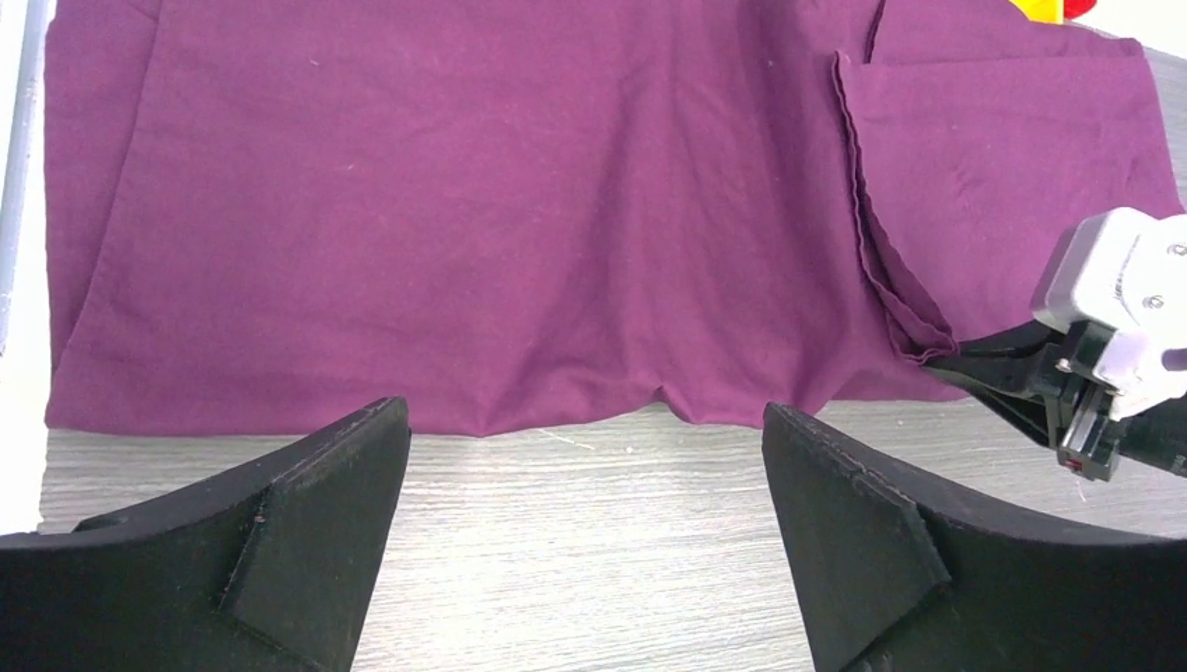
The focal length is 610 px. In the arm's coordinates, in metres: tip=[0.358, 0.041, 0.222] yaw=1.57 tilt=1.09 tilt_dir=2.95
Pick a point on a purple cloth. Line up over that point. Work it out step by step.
Purple cloth: pixel (529, 213)
Where the gripper would land: (462, 434)
Error right in the picture: about 0.035 m
Error up in the picture: about 0.134 m
Picture right, in the arm's axes = (cos(yaw), sin(yaw)) = (cos(1.57), sin(1.57)) = (0.001, 1.000)
Picture up, in the arm's axes = (-sin(yaw), cos(yaw)) = (-1.000, 0.001)
Move = error right * picture right + error up * picture up = 0.035 * (0.001, 1.000) + 0.134 * (-1.000, 0.001) = (-0.134, 0.035) m
Target = tip + move = (0.358, 0.041) + (-0.134, 0.035) = (0.224, 0.076) m
Length of the move = sqrt((-0.134)^2 + 0.035^2) = 0.138 m
Lined up before moving (within 0.02 m)? 0.138 >= 0.02, so no
